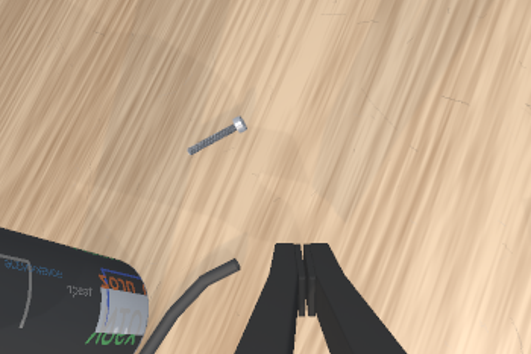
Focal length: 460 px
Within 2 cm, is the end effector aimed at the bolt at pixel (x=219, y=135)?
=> No
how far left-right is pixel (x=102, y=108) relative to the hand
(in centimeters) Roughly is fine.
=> Left: 11 cm
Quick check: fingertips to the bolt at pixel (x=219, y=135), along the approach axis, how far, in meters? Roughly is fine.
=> 0.06 m
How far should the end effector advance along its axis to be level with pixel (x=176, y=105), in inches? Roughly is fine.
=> 3 in
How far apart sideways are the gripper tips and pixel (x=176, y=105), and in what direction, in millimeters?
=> Left: 61 mm
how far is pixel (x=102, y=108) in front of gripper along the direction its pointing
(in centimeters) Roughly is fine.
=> 10 cm
